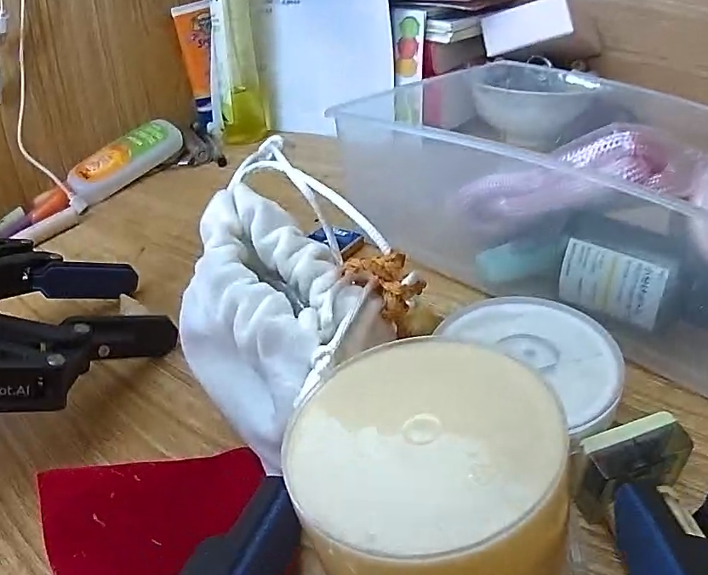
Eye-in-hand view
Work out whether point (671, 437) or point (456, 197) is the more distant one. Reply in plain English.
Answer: I'd go with point (456, 197).
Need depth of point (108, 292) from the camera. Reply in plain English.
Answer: About 25.6cm.
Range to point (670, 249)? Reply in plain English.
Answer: 15.0cm.
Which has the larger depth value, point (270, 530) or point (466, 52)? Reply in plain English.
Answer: I think point (466, 52).
